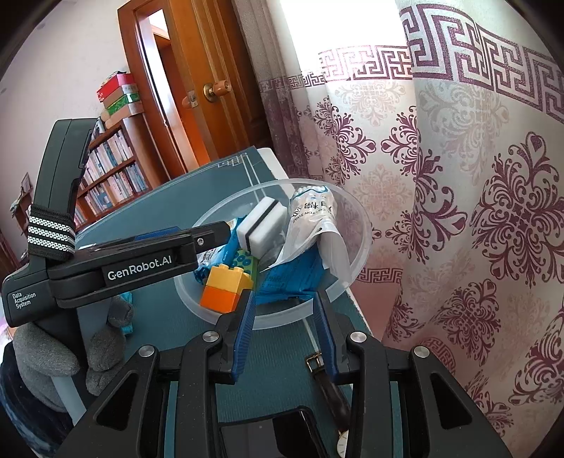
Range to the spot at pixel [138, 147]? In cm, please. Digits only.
105.2
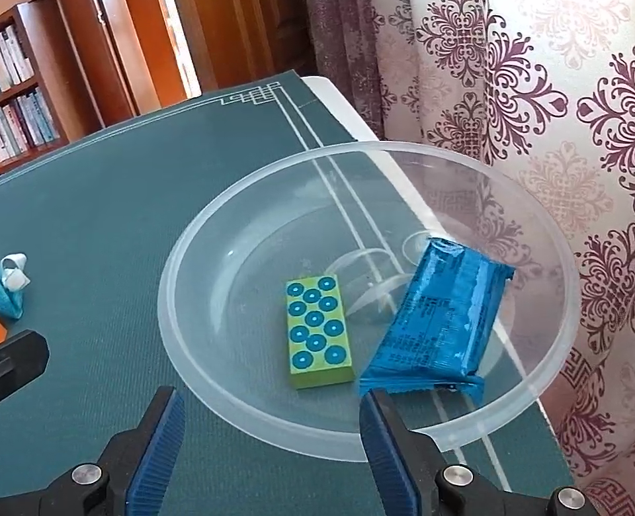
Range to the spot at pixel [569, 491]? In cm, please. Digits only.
6.6
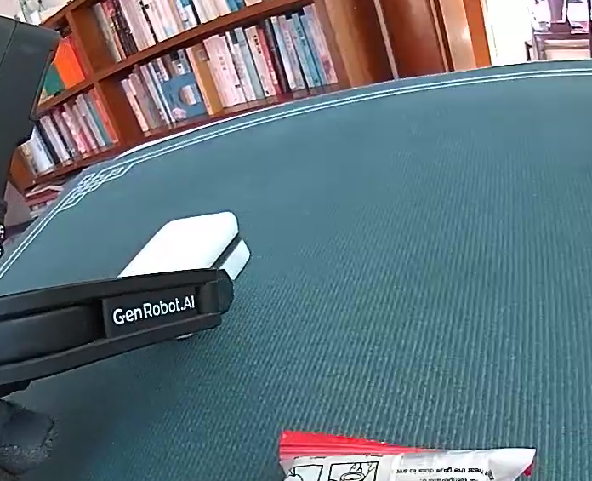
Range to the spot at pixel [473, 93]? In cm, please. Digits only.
36.0
